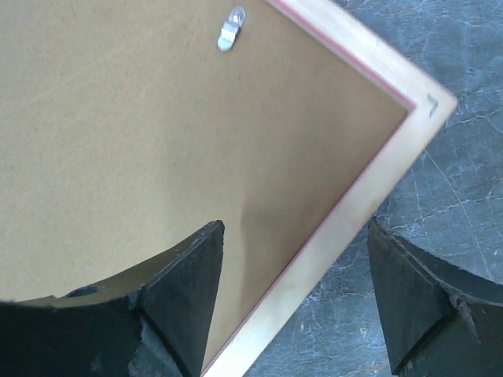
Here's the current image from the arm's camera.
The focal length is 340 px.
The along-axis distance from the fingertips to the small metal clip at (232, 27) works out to 9.1 centimeters.
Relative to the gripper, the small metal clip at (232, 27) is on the left.
